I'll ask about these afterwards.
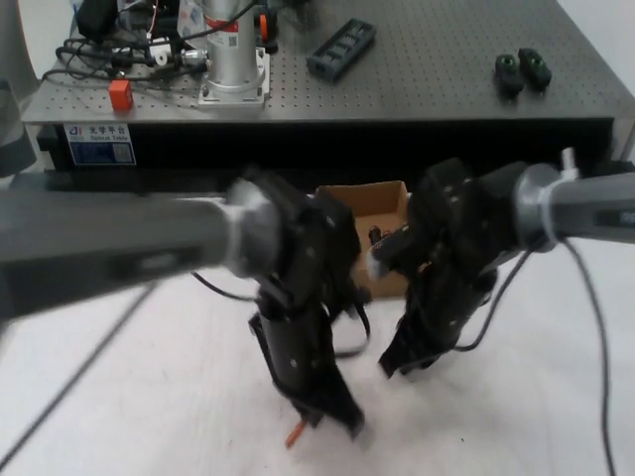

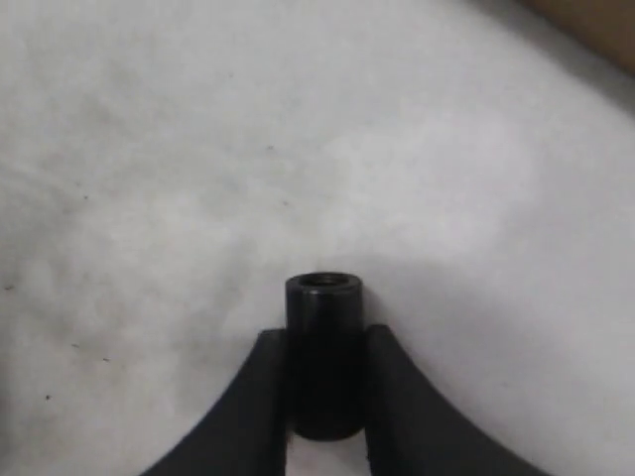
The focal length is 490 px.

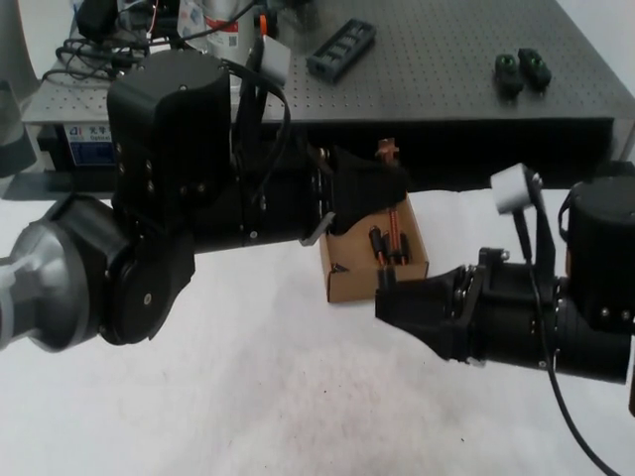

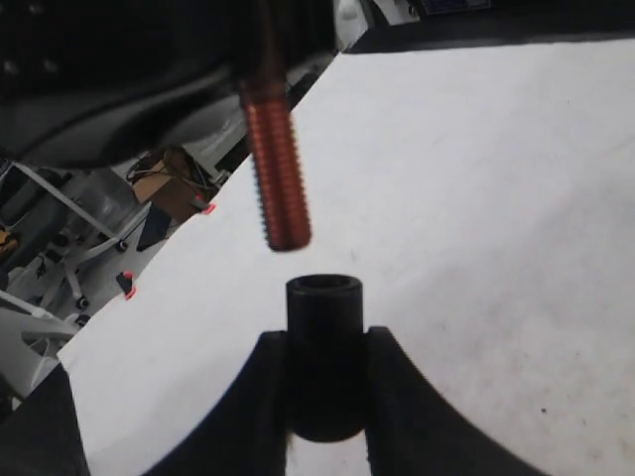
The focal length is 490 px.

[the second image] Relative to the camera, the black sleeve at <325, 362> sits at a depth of 106mm.
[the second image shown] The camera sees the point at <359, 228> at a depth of 119mm.
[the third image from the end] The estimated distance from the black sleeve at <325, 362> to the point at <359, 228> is 33mm.
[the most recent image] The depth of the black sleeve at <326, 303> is 106mm.
